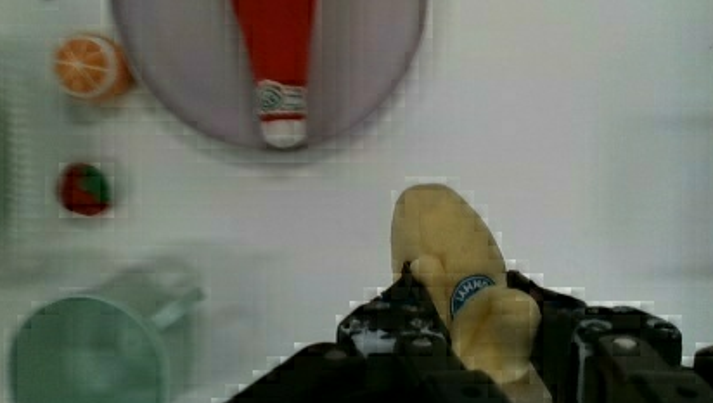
(1) How far away does the spot at column 288, row 222 sit from the point where this was shot (metres)? Roughly is fine.
Solution: The depth is 0.43 meters.
(2) Given 0.2 meters, is the spot at column 87, row 204 nearer the camera than that? Write 1 for yes and 0 for no.
Solution: 0
(3) Estimate the real-world distance between the spot at column 321, row 185 and the spot at column 288, row 222. Give it in metres. Roughly is fine.
Solution: Straight line: 0.04 meters.
(4) What depth would a depth sensor at the camera report for the spot at column 211, row 360 (metres)? Roughly is fine.
Solution: Estimated at 0.44 meters.
(5) how about the spot at column 54, row 281, is it farther than 0.2 meters from the camera
Write 1 for yes and 0 for no.
Solution: 1
(6) distance from the spot at column 87, row 204 to the spot at column 288, row 187 (metres)? Roughly is fine.
Solution: About 0.17 meters, straight-line.
(7) Depth of the spot at column 276, row 198 from the viewer (metres)? Roughly is fine.
Solution: Roughly 0.43 meters from the viewpoint.
(8) Need depth of the spot at column 321, row 185 from the camera. Give it in metres. Roughly is fine.
Solution: Approximately 0.42 meters.
